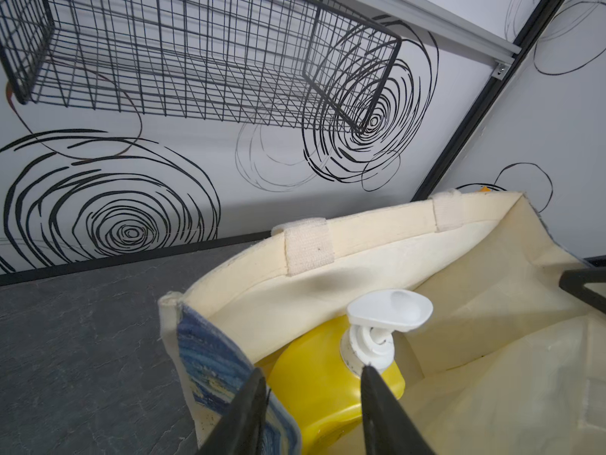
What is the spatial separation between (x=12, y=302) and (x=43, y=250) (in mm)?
81

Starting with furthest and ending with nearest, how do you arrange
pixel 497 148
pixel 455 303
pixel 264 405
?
pixel 497 148, pixel 455 303, pixel 264 405

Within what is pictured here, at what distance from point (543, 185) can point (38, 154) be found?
2.955 feet

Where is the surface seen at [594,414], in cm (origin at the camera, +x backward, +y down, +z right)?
(-18.7, 13.6, 22.8)

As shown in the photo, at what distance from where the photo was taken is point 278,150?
483mm

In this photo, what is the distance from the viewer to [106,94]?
0.324 meters

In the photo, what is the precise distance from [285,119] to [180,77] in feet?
0.538

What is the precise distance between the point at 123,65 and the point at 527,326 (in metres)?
0.523

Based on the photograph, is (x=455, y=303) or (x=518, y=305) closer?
(x=518, y=305)

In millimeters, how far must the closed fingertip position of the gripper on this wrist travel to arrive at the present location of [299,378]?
111

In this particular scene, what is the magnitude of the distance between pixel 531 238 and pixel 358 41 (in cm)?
35.8

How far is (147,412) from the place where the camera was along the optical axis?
0.309 m

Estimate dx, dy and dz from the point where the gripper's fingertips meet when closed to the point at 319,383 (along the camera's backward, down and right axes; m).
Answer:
(-0.090, 0.055, 0.009)

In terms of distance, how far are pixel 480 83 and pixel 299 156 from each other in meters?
0.470

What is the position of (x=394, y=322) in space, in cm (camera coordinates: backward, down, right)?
(-13.9, 5.0, 5.1)

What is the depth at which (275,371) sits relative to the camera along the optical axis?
202 millimetres

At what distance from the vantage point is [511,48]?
1.679 ft

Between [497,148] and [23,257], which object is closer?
[23,257]

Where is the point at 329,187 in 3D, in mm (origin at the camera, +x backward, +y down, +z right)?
(-606, -89, 64)

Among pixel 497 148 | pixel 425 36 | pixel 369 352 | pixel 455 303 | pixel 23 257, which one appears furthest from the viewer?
pixel 497 148

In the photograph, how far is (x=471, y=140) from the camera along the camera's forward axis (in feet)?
2.199

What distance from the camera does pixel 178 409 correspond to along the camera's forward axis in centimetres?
31.7

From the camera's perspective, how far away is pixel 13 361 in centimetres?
31.2

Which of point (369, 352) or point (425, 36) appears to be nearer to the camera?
point (369, 352)

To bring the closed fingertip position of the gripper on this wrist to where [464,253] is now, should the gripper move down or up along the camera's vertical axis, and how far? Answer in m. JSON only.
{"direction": "up", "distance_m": 0.022}

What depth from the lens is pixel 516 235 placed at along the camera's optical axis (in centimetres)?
26.2

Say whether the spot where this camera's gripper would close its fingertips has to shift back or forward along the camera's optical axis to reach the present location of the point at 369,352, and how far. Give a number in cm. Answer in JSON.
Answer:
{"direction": "forward", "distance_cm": 7.0}
